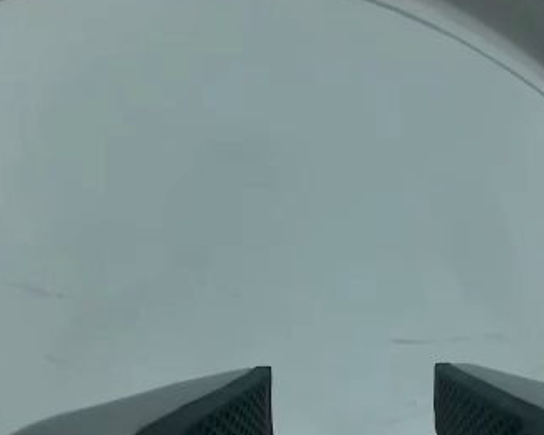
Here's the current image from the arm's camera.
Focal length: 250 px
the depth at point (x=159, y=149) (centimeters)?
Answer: About 51.6 centimeters.
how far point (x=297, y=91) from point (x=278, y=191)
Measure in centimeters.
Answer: About 26.2 centimeters.
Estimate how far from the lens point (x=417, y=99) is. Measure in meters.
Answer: About 0.588 meters.
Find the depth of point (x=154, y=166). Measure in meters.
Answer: About 0.504 meters.
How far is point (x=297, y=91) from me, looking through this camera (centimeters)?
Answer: About 57.1 centimeters.
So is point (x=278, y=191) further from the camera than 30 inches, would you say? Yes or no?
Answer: No.
